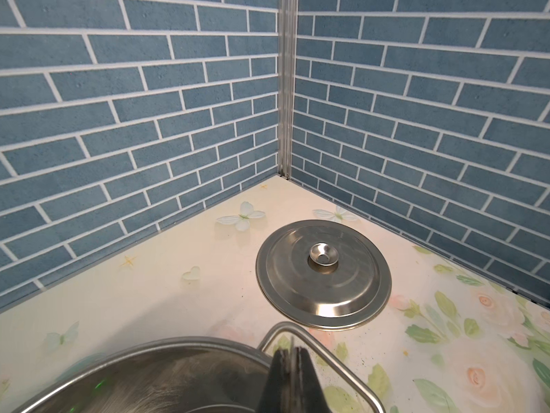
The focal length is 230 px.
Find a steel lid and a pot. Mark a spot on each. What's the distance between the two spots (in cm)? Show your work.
Steel lid: at (322, 268), depth ≈ 43.3 cm
Pot: at (162, 369), depth ≈ 18.7 cm
Difference across the image ≈ 16.5 cm
Depth difference = 43.3 - 18.7 = 24.6 cm
Total distance = sqrt(difference across the image^2 + depth difference^2) = sqrt(16.5^2 + 24.6^2) = 29.6 cm
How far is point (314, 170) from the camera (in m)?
0.697
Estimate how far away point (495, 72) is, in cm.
36.9
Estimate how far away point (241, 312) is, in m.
0.384
